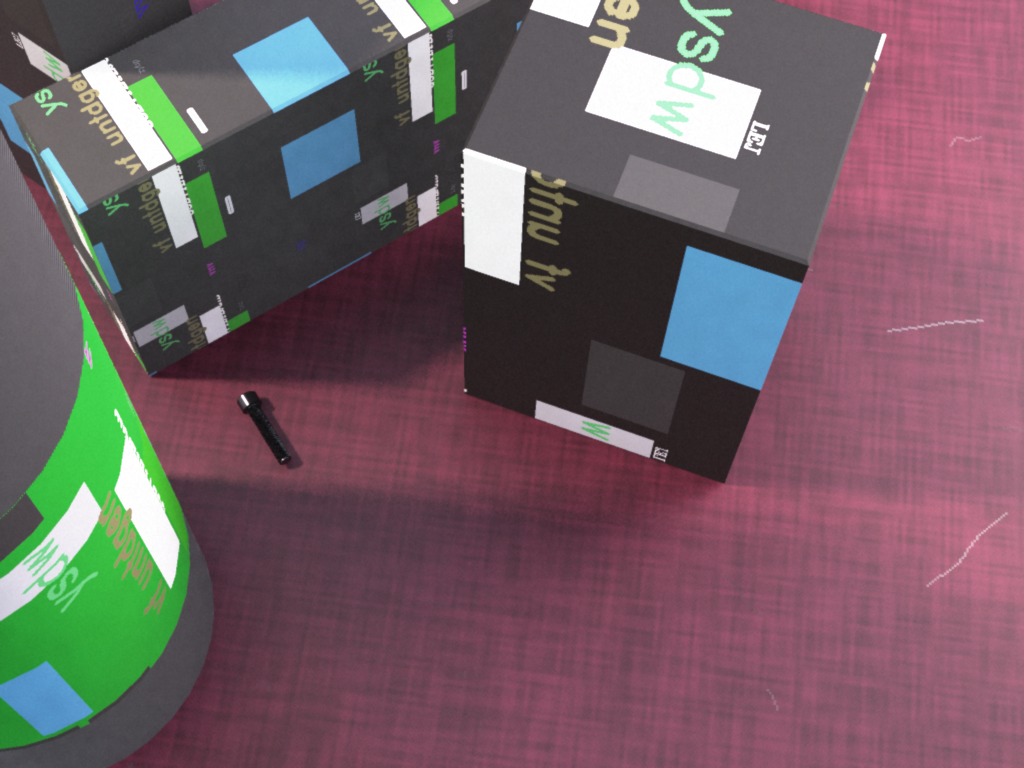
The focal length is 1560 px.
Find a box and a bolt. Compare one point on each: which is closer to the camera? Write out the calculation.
Box: pixel (651, 212), depth ≈ 33.2 cm
Bolt: pixel (263, 425), depth ≈ 43.9 cm
Compare the depths: 33.2 < 43.9
Closer to the camera: box
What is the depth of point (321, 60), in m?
0.389
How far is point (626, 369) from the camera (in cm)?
39.9
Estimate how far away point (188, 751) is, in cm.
40.4
